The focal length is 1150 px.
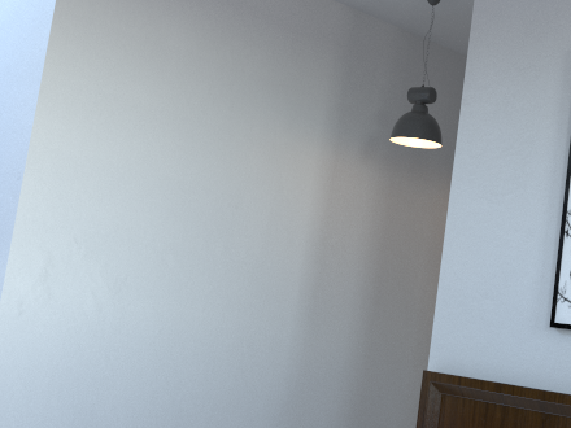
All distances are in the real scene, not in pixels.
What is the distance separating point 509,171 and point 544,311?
2.29ft

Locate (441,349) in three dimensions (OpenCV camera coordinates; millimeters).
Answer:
(748, 646, 5550)

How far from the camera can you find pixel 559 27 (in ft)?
17.6

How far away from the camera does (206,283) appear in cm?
633

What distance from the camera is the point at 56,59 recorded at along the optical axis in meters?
5.66

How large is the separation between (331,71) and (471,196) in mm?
1670

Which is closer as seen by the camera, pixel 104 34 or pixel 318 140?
pixel 104 34

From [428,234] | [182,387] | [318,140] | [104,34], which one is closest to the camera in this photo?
[104,34]

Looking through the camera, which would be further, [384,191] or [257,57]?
[384,191]

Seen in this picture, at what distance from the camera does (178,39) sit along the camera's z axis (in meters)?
6.15

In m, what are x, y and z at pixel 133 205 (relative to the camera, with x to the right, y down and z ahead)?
(-0.79, -0.05, 5.99)

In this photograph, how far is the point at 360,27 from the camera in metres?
7.07

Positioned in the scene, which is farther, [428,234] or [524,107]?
[428,234]

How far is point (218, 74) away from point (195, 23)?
1.03 feet

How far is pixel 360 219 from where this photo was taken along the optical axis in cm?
711

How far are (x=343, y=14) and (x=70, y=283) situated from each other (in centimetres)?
244

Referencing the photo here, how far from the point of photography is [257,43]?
6.52 meters

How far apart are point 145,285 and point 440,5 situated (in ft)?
7.82

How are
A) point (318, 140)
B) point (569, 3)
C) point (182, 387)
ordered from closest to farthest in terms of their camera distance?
1. point (569, 3)
2. point (182, 387)
3. point (318, 140)

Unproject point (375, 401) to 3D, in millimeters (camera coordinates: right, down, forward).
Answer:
(561, 1164, 7238)

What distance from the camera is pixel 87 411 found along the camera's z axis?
5842 millimetres

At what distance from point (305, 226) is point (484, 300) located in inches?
64.9

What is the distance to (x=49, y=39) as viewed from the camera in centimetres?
563
